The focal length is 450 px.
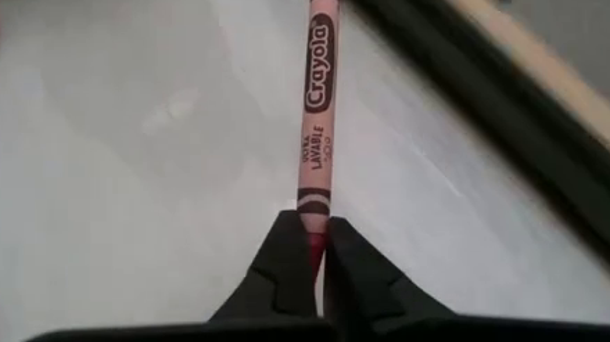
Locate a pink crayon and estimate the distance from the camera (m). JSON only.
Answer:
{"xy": [318, 92], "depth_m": 0.110}

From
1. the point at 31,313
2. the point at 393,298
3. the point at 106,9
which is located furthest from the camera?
the point at 106,9

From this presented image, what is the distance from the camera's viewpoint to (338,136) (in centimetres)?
17.4

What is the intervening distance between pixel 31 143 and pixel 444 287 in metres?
0.166

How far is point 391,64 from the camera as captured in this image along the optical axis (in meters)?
0.181

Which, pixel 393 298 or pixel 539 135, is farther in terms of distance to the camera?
pixel 539 135

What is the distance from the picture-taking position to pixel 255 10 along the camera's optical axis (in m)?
0.185

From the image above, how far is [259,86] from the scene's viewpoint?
6.96 inches

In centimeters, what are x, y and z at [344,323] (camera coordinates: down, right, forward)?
(2.6, 0.7, 7.8)

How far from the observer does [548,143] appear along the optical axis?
165 millimetres

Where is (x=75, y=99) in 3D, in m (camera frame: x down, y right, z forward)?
(-0.029, -0.093, 0.174)

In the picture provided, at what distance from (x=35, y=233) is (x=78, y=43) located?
80 mm

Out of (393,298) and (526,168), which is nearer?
(393,298)

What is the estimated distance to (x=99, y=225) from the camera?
16.2cm

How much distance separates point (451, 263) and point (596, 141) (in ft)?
0.211

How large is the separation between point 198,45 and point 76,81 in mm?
52

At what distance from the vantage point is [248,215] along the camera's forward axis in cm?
16.5

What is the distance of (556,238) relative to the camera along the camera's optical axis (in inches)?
6.67
